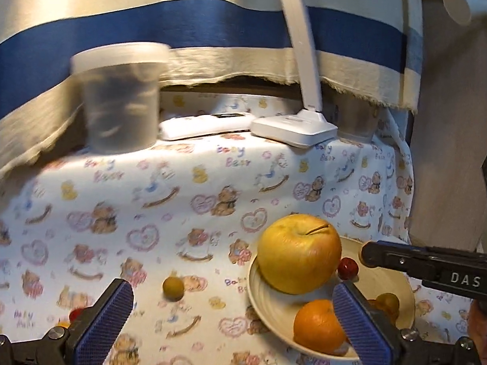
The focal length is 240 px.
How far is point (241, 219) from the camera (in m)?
0.29
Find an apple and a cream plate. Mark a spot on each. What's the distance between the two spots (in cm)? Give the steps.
Apple: at (299, 251), depth ≈ 21.3 cm
Cream plate: at (277, 309), depth ≈ 23.3 cm
Gap across the image ≈ 6.5 cm
Depth gap = 23.3 - 21.3 = 2.0 cm
Total distance = √(gap across the image² + depth gap²) = √(6.5² + 2.0²) = 6.8 cm
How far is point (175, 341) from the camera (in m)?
0.20
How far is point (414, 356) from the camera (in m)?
0.05
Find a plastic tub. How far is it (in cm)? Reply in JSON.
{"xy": [118, 76], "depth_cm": 17.9}
